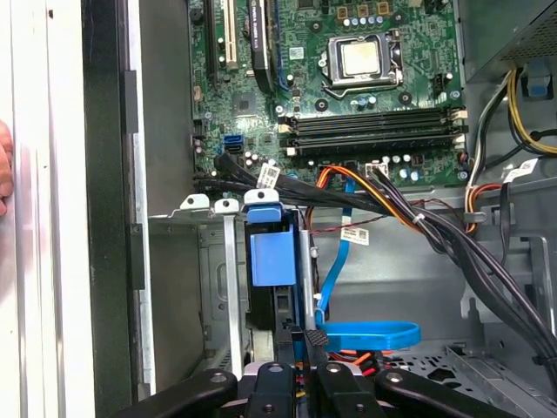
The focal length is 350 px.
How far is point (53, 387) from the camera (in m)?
0.34
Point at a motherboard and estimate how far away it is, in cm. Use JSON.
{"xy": [308, 84], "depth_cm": 31.7}
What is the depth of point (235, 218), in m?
0.18
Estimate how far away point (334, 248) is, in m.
0.32
